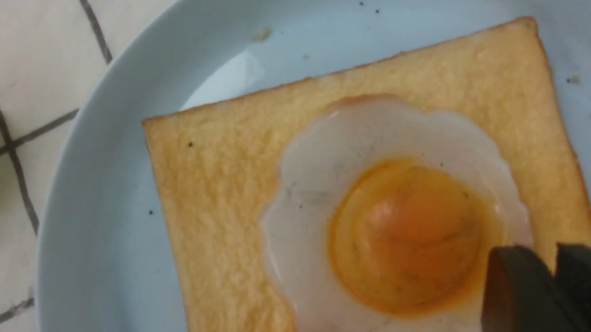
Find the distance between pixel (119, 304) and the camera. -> about 17.4 cm
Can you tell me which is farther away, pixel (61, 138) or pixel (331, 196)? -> pixel (61, 138)
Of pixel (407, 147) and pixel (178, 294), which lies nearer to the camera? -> pixel (407, 147)
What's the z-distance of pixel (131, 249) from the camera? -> about 17.7 cm
